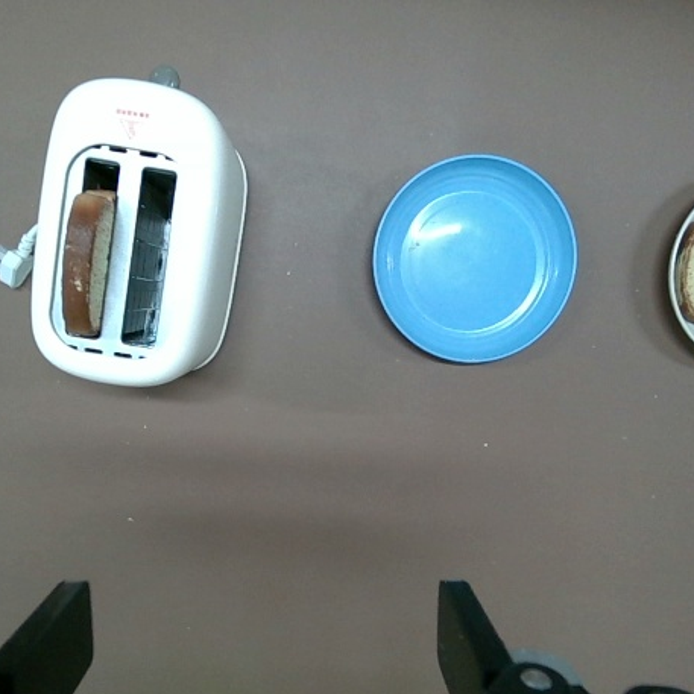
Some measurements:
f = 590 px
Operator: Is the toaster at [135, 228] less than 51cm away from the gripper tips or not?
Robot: Yes
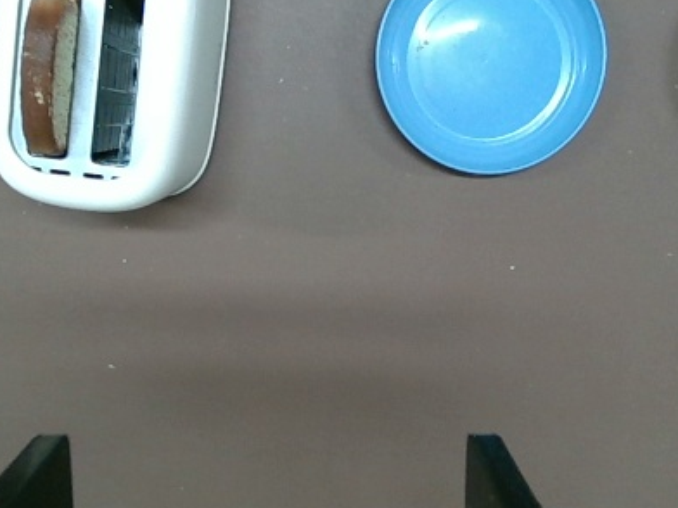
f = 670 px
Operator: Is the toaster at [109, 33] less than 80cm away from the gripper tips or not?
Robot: Yes
